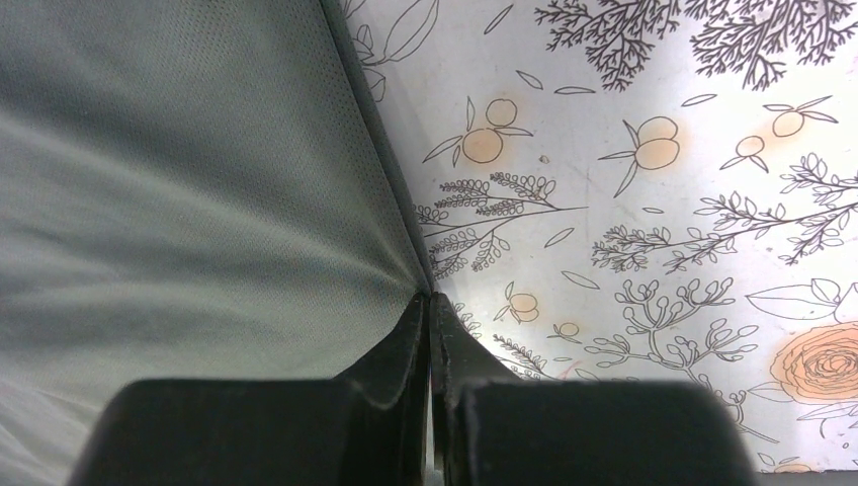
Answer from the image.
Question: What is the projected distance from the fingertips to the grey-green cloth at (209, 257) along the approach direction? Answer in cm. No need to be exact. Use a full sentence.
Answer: In the gripper's forward direction, the gap from the tips to the grey-green cloth at (209, 257) measures 2 centimetres.

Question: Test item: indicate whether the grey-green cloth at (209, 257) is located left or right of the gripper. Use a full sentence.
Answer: The grey-green cloth at (209, 257) is positioned to the gripper's left.

